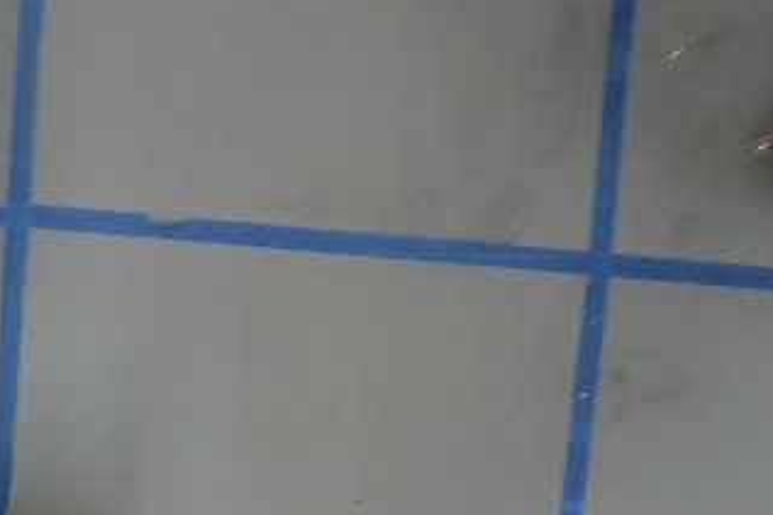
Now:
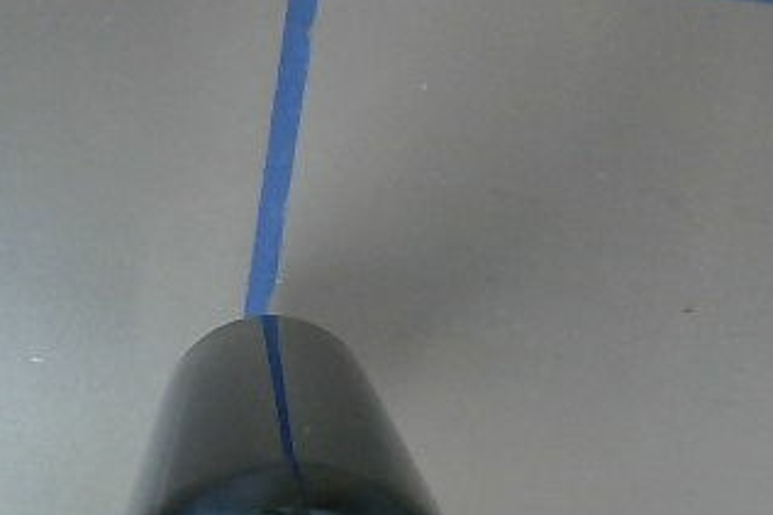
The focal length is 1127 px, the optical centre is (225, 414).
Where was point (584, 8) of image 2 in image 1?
[238, 266]
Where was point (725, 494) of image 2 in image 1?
out of view
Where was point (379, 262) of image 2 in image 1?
[94, 473]
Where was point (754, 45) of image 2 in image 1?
[377, 288]
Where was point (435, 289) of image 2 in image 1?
[143, 494]
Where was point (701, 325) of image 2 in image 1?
[368, 514]
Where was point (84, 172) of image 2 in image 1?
out of view
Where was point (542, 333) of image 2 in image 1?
out of view
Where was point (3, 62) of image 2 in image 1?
out of view
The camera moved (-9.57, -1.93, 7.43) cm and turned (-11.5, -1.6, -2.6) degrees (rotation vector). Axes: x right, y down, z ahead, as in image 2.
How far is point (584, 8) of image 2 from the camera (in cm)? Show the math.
In image 1: (238, 266)
Lens distortion: small
Corrected for the turn = (238, 266) rotated by (11.5, 1.6, 2.6) degrees = (283, 28)
Disparity in x = 283 - 584 = -301 px
Pixels from centre = 283 - 225 = 58 px
Depth = (focal length × move right - pixels from centre × move ahead) / disparity = (1127 × (-9.57) - 58 × 7.43) / (-301) = (-10785.39 - 430.94) / (-301) = -11216.33 / (-301) = 37.3 cm
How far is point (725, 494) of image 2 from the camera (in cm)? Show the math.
In image 1: out of view, so can't triangulate
Estimated depth ≈ 42.3 cm
